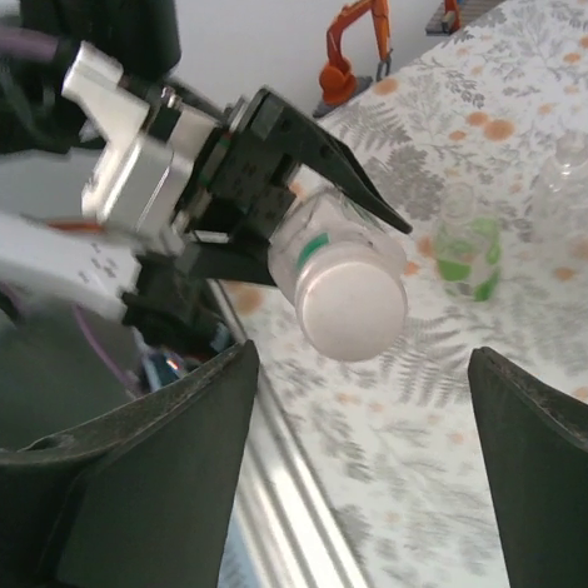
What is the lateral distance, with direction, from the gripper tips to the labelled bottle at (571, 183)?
Right: 18.3 cm
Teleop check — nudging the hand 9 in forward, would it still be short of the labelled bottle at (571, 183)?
Yes
